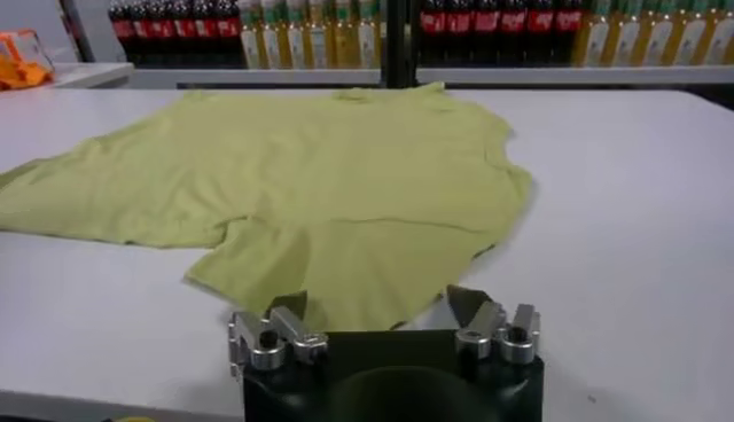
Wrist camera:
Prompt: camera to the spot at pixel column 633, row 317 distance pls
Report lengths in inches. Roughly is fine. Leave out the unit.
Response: 9

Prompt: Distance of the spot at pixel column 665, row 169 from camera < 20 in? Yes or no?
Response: yes

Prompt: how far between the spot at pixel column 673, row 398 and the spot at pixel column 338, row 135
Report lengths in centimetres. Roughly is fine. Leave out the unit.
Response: 41

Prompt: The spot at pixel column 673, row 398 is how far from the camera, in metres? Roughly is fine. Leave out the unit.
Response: 0.18

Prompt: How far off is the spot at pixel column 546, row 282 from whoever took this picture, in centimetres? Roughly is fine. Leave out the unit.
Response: 26

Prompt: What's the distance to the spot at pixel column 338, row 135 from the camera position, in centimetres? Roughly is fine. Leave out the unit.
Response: 49

